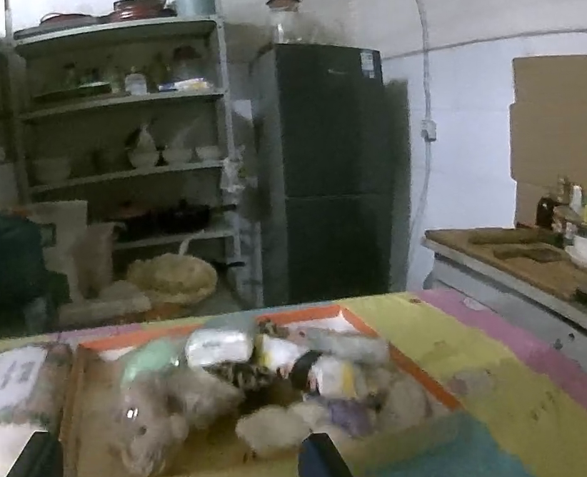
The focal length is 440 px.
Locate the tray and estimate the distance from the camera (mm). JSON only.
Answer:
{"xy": [423, 379], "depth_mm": 356}

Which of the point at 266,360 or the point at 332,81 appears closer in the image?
the point at 266,360

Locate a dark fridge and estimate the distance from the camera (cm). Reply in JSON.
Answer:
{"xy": [326, 172], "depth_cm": 208.2}

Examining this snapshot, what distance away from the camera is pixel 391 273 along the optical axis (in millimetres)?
2481

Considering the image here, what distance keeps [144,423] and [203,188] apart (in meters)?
2.124

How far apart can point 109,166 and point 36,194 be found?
0.381 metres

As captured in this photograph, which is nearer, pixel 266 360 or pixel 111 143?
pixel 266 360

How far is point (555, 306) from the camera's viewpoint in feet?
2.819

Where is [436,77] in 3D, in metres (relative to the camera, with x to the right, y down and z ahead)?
(0.719, -0.787, 1.963)

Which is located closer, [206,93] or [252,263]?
[206,93]

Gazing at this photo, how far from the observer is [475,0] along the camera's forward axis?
159.6 centimetres

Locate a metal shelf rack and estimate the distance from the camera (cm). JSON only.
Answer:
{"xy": [126, 136], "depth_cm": 212.1}

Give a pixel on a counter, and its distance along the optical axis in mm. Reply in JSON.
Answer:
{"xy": [500, 262], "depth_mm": 1047}

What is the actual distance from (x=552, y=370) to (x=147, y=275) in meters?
1.241

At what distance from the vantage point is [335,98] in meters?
2.002

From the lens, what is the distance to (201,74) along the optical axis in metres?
2.192

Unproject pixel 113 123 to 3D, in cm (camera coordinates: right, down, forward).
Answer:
(-88.4, -62.4, 208.4)

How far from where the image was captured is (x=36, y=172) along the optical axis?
178.5 centimetres

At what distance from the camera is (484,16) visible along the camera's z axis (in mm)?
1579

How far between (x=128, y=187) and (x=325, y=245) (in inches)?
40.93

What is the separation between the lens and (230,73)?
2341 millimetres
